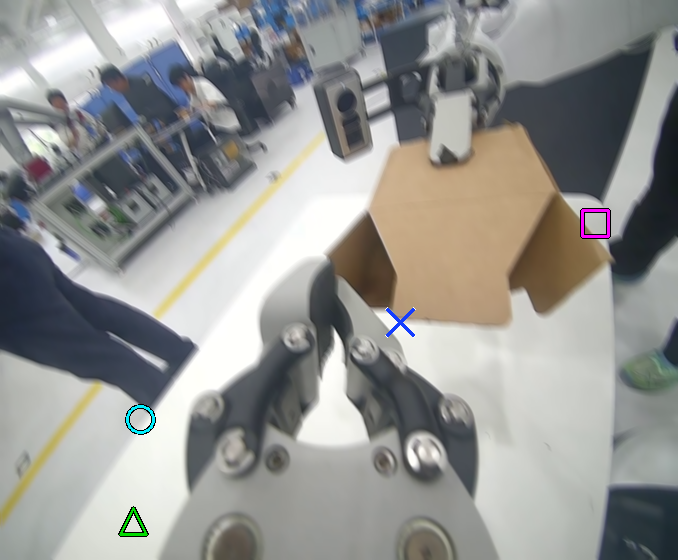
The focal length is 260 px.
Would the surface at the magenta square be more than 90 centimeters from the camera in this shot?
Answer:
No
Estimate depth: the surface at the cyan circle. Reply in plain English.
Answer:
From the look of it, the surface at the cyan circle is 129.1 centimeters from the camera.
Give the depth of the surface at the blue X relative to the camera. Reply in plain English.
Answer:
From the viewpoint of this photo, the surface at the blue X is 37.8 centimeters away.
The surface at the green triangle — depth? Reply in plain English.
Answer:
Measured from the camera, the surface at the green triangle is 32.9 centimeters away.
